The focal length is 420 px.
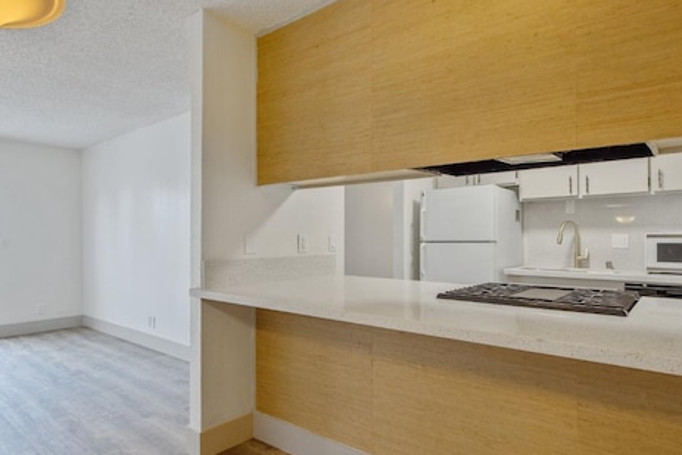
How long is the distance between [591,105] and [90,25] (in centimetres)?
268

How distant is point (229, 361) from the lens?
247 cm

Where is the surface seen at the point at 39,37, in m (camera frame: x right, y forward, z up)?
(-1.78, 2.80, 1.12)

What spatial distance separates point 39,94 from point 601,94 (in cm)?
429

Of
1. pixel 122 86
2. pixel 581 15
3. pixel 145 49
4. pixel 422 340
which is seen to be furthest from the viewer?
pixel 122 86

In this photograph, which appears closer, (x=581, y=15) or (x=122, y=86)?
(x=581, y=15)

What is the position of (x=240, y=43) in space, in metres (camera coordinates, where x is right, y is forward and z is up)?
(-0.56, 2.60, 1.06)

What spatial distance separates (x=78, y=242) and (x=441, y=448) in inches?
240

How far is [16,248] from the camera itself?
18.6 ft

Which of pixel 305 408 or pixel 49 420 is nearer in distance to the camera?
pixel 305 408

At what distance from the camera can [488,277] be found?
3692mm

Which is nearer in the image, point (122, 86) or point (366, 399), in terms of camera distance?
point (366, 399)

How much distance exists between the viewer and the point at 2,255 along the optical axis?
558cm

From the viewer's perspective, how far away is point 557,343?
3.35 feet

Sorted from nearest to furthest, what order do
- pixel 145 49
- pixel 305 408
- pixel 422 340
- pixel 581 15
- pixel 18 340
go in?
pixel 581 15, pixel 422 340, pixel 305 408, pixel 145 49, pixel 18 340

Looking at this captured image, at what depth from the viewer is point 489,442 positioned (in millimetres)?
1572

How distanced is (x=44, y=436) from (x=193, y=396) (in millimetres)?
1139

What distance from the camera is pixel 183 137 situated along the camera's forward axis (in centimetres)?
441

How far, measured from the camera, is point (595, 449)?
4.30ft

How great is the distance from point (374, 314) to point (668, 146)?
1.17 m

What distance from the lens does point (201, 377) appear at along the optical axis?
2347 millimetres

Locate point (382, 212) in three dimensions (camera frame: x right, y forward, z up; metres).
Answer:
(0.49, 4.68, 0.15)

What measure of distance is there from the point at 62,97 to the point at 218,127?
234 centimetres
